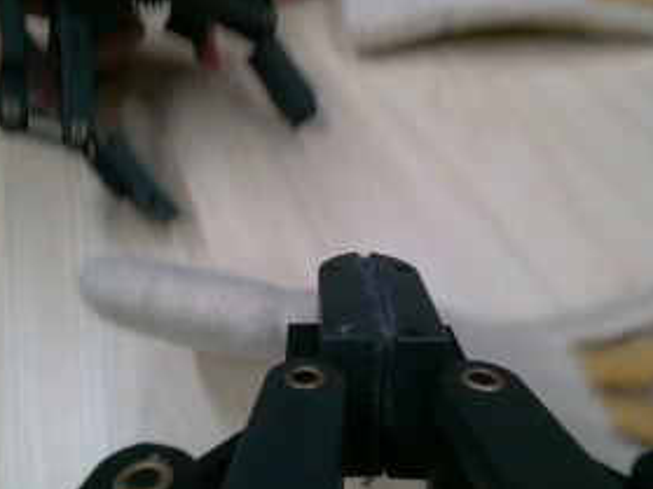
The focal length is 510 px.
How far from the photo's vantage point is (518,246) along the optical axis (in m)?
0.21

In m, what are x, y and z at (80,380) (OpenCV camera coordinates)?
(-0.087, 0.048, 0.176)

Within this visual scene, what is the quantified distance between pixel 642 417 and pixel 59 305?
210 millimetres

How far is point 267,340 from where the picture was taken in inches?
5.64

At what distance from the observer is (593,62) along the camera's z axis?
10.94 inches

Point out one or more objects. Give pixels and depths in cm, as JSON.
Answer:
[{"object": "glove", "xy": [204, 302], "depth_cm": 14.6}, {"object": "pale wood-grain table", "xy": [471, 153], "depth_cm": 23.9}]

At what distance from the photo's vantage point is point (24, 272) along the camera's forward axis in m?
0.20

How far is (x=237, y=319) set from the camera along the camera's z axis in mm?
143

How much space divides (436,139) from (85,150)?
15.4 cm

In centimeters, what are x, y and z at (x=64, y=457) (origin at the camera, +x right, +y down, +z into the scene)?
(-8.5, 6.9, 16.1)

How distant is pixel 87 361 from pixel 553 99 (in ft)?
0.80

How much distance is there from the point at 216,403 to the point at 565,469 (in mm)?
134

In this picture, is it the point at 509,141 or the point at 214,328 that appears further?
the point at 509,141

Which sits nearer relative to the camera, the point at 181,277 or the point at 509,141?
the point at 181,277

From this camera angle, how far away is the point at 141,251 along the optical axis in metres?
0.21

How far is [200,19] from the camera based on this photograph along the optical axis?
228 millimetres

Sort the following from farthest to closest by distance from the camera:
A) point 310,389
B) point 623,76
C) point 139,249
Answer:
point 623,76 → point 139,249 → point 310,389

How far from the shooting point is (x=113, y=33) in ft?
0.79
